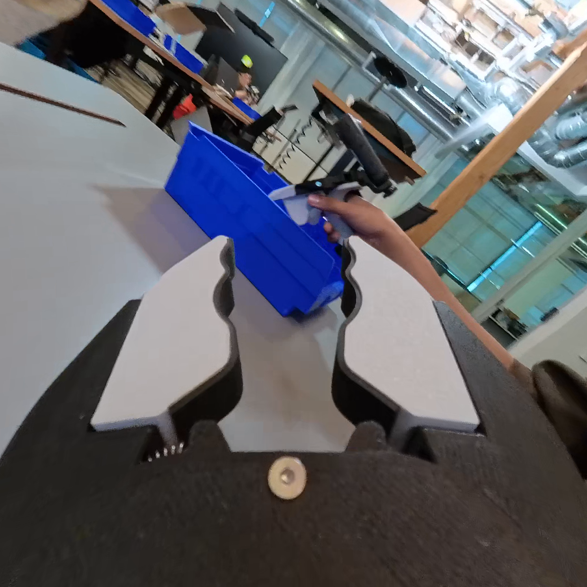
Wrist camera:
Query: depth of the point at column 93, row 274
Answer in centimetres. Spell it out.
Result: Twenty-five centimetres
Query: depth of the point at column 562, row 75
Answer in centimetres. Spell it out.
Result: Two hundred twenty-two centimetres
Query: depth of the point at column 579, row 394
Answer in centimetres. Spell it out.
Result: Thirty-seven centimetres
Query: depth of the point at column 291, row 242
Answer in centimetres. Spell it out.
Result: Thirty-eight centimetres
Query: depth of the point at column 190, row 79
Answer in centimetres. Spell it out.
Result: Two hundred forty-seven centimetres
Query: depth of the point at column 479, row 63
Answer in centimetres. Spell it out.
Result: Three hundred sixty-seven centimetres
